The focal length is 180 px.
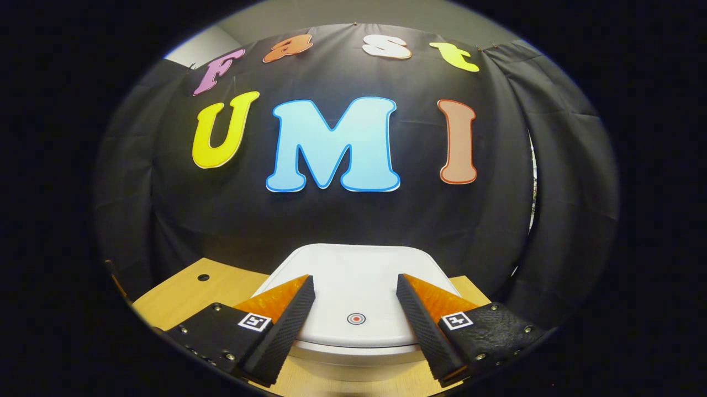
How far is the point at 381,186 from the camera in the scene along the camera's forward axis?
0.414 metres

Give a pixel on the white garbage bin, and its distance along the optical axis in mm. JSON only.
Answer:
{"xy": [353, 282], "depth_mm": 171}

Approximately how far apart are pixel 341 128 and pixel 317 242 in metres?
0.351

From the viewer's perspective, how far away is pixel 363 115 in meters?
0.394

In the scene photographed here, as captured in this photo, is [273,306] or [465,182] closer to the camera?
[273,306]

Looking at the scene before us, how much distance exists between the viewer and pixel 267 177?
0.431 metres

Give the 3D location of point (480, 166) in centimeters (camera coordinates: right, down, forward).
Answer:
(39.6, -13.2, 44.5)

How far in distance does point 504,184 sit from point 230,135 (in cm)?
89.7

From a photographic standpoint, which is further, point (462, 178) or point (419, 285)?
point (462, 178)

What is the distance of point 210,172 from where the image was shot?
429 millimetres

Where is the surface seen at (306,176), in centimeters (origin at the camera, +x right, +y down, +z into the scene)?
(-12.0, -7.5, 42.0)

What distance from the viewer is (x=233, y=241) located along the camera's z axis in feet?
1.595

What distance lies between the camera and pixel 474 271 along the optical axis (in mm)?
511

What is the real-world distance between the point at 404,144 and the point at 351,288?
39.0cm

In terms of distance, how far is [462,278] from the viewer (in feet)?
1.697

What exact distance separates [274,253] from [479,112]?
2.793 ft

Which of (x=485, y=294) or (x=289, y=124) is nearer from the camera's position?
(x=289, y=124)

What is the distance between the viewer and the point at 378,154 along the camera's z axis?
0.405 metres
